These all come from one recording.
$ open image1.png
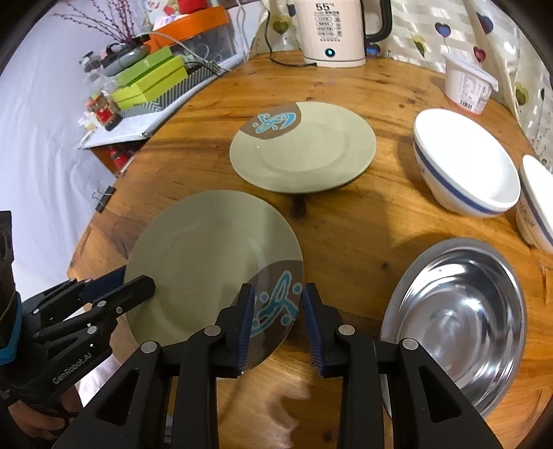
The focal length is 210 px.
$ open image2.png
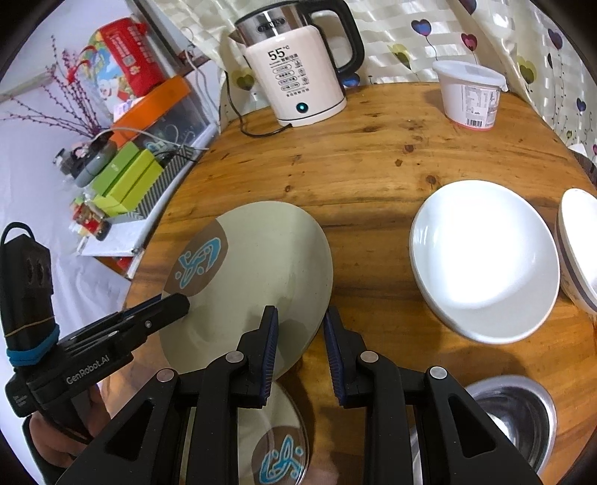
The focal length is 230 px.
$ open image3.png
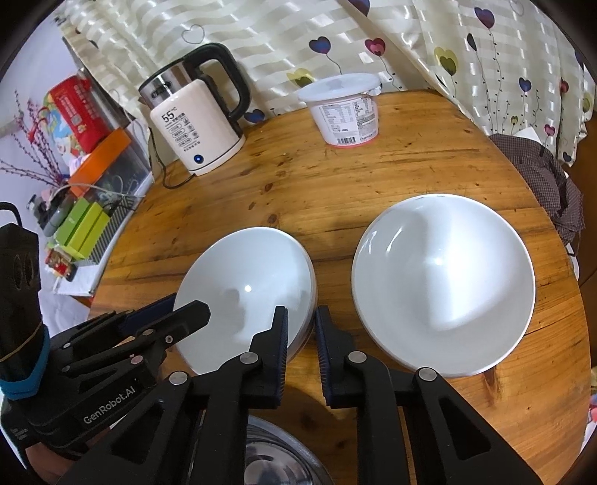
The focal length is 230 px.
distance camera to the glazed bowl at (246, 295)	18.0 cm
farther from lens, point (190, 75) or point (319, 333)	Point (190, 75)
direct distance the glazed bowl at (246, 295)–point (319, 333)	9.7 cm
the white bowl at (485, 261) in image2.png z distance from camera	12.3 cm
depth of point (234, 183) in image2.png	34.0 cm
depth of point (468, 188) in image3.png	19.1 cm
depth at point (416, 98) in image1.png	24.1 cm
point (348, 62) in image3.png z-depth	38.0 cm
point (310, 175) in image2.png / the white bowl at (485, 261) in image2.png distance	22.4 cm
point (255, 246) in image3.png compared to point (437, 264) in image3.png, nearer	Point (437, 264) in image3.png
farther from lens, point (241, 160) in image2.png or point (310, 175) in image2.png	Point (241, 160) in image2.png
